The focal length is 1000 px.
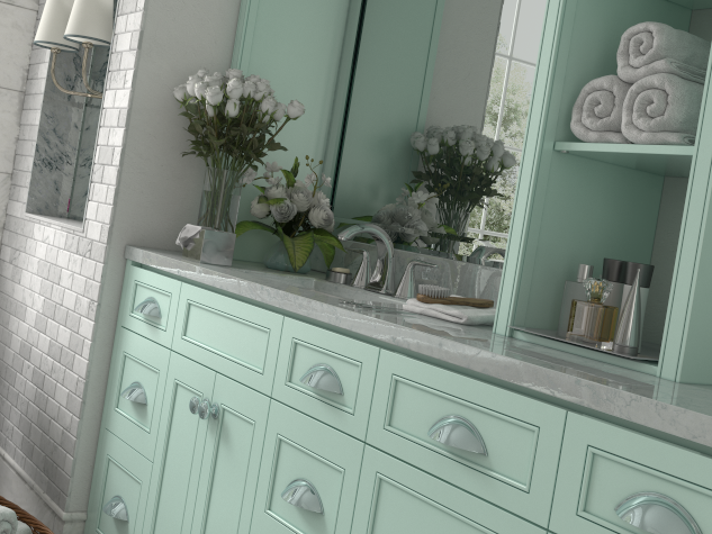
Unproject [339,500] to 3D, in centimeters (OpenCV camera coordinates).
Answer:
(-4, 52, 226)

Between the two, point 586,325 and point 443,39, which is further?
point 586,325

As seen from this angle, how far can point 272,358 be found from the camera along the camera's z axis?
254 centimetres

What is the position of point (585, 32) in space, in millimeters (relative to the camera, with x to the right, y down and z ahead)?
(523, -538, 2309)

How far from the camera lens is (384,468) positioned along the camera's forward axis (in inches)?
84.5

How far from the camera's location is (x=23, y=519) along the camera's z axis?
124 inches

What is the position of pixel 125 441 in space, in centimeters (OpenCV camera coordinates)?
(-75, 57, 321)

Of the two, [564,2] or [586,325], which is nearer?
[564,2]

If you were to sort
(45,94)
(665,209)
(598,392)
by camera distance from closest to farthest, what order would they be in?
(598,392), (665,209), (45,94)

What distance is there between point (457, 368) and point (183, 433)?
3.72 feet

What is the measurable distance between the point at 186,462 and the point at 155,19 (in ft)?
4.88

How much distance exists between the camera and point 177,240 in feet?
10.3

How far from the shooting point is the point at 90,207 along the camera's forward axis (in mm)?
3479

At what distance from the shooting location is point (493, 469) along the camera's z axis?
1901 mm

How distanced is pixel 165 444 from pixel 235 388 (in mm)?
438

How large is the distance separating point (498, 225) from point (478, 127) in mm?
328

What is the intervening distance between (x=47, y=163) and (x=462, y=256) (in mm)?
1962

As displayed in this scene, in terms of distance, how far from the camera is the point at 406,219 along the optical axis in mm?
3316

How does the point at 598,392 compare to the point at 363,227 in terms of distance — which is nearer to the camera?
the point at 598,392

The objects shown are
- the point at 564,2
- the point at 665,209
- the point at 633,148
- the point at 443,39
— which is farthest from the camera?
the point at 443,39

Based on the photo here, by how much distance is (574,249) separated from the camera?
238cm

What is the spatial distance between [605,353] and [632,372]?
0.12m

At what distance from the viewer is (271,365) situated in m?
2.54
